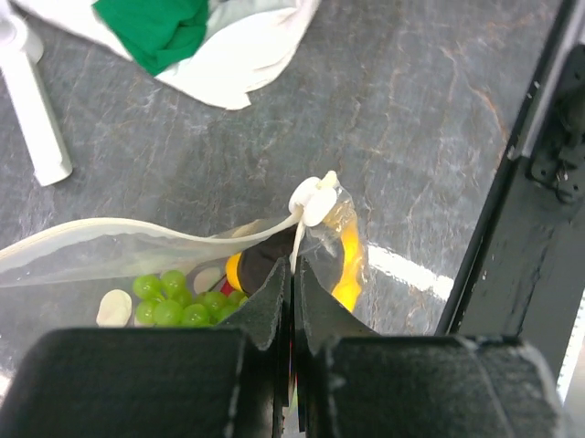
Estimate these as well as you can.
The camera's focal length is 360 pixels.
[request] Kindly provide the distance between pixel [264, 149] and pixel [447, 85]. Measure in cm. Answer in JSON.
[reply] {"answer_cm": 24}
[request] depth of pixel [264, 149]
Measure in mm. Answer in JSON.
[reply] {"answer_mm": 410}
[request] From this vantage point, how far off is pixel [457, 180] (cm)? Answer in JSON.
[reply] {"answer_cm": 41}
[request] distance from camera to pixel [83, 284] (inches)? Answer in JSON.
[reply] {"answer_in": 15}
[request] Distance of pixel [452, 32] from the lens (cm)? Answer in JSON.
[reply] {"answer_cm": 45}
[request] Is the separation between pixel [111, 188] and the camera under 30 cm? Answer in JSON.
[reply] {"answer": false}
